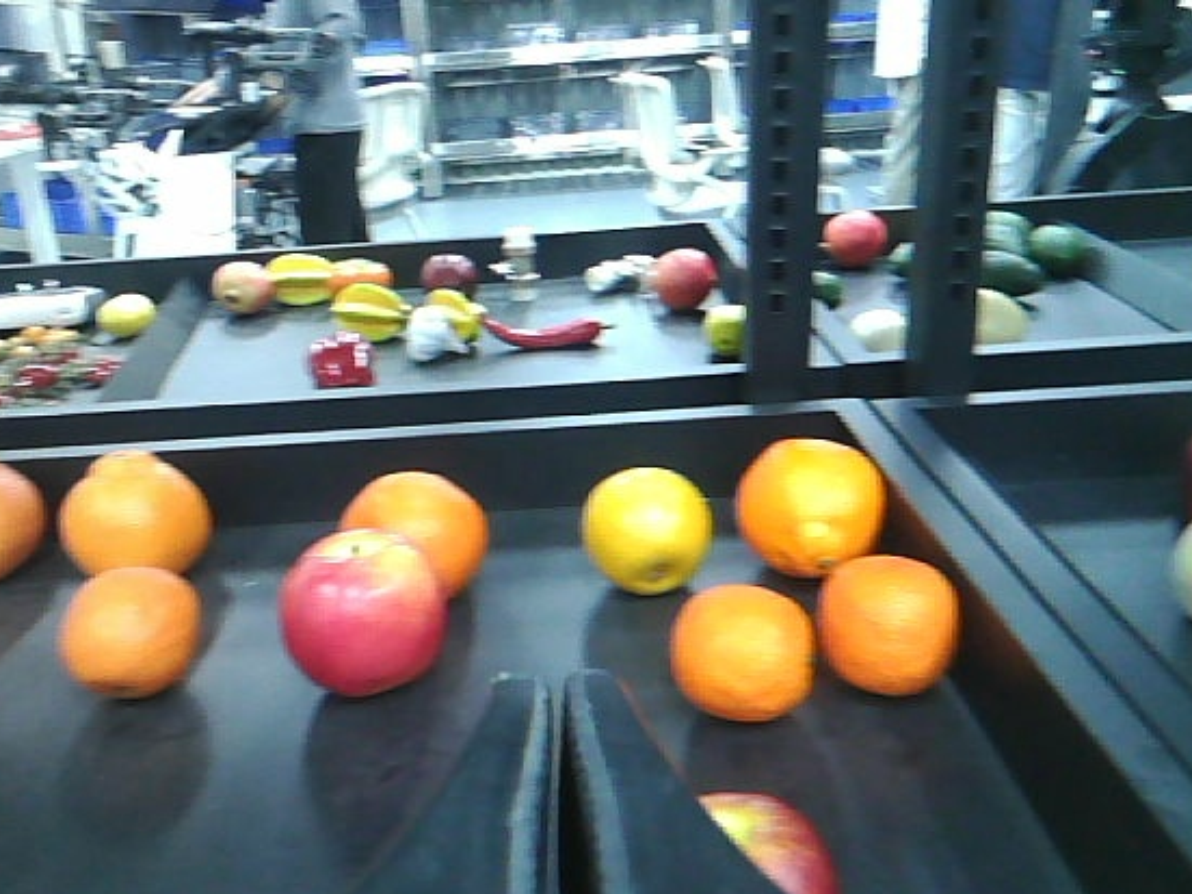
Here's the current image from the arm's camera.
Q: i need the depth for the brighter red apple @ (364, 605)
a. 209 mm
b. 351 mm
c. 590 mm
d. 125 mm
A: c.
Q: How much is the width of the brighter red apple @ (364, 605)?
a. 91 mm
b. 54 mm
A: a.
